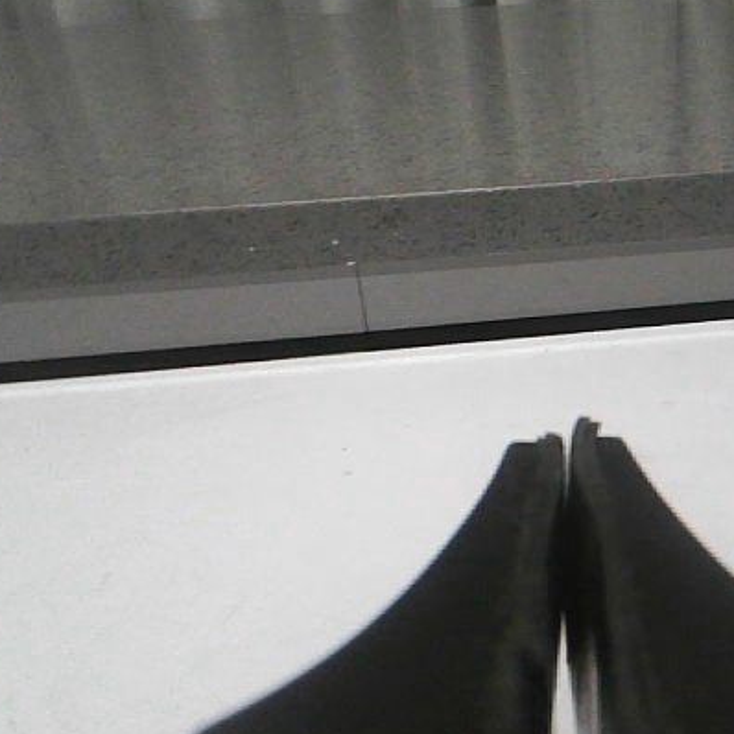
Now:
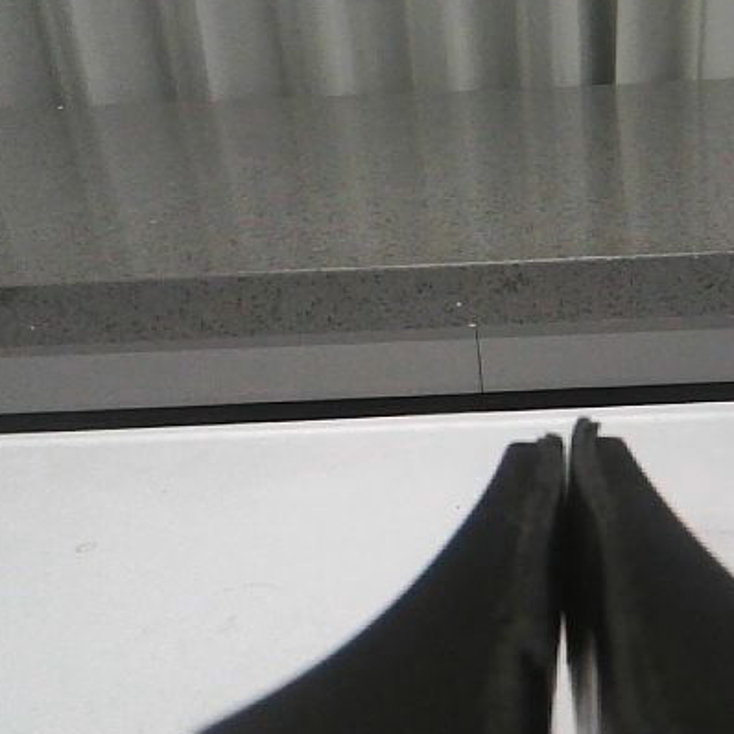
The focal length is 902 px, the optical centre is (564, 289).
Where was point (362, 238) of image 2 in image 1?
[227, 175]
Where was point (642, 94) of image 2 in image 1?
[524, 16]
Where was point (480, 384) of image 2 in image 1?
[361, 323]
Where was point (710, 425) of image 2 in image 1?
[598, 353]
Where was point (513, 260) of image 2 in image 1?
[390, 195]
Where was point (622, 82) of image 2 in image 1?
[503, 3]
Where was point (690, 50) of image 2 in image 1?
out of view
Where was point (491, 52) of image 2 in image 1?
out of view
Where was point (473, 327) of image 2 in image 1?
[351, 265]
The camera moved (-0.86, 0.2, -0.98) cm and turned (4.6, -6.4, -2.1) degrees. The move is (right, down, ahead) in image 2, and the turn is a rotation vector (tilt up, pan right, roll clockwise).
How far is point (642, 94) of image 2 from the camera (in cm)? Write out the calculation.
Same point in image 1: (524, 16)
Lens distortion: small
Without the rotation = (524, 16) rotated by (-4.6, 6.4, 2.1) degrees = (633, 94)
Shift in x = 633 - 642 = -9 px, too small to triangulate
Depth by eye ≈ 99.4 cm
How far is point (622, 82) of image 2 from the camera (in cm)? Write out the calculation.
Same point in image 1: (503, 3)
Lens distortion: small
Without the rotation = (503, 3) rotated by (-4.6, 6.4, 2.1) degrees = (613, 81)
Shift in x = 613 - 622 = -9 px, too small to triangulate
Depth by eye ≈ 107.2 cm
